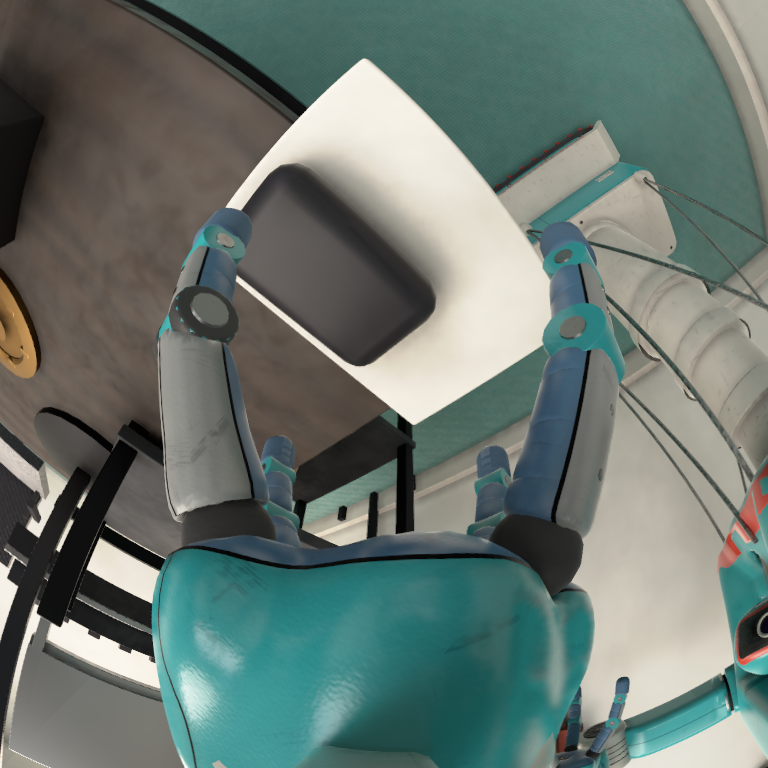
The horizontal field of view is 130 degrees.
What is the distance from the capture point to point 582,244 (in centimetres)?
7.2

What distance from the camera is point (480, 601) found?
0.027m

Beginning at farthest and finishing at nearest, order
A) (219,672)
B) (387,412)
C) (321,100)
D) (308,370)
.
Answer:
(387,412)
(308,370)
(321,100)
(219,672)

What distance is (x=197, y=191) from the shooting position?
0.139m

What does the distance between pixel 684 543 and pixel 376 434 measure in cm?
90.1

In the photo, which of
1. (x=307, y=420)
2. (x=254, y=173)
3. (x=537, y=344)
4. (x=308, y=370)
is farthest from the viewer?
(x=307, y=420)

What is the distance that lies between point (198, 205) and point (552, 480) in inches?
7.57

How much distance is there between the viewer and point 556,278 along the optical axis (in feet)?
0.239

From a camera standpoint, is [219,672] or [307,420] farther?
[307,420]

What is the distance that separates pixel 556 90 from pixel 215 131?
0.919 m

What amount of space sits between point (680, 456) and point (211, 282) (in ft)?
3.882

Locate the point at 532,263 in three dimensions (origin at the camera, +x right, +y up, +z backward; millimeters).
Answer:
(77, 62, -156)

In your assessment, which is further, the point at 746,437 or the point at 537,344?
the point at 746,437

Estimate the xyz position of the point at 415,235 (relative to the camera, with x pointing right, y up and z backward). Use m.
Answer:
(0.015, 0.071, -0.152)

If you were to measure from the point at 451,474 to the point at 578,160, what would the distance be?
1.225 metres

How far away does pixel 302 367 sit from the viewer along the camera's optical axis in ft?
0.696

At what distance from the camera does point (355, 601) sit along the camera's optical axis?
0.092 feet

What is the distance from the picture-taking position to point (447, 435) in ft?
4.459

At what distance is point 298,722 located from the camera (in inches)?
0.81

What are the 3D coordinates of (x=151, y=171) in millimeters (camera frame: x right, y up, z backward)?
(-126, 115, -128)

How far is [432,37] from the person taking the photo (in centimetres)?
50.1

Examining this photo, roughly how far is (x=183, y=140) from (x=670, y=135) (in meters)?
1.200

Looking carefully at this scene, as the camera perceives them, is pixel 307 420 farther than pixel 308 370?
Yes
